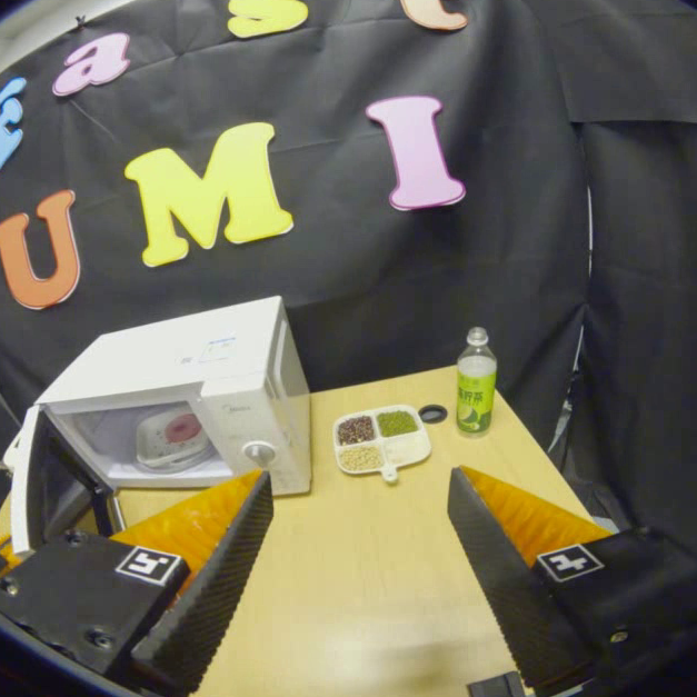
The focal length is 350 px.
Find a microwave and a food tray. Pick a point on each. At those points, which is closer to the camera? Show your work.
Microwave: at (172, 411), depth ≈ 65.9 cm
Food tray: at (370, 454), depth ≈ 55.7 cm
Comparison: 55.7 < 65.9
Answer: food tray
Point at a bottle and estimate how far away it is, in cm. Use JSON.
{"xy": [474, 361], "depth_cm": 50.1}
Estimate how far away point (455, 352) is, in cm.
89.8
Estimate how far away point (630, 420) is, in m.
0.742
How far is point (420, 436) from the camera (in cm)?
57.3
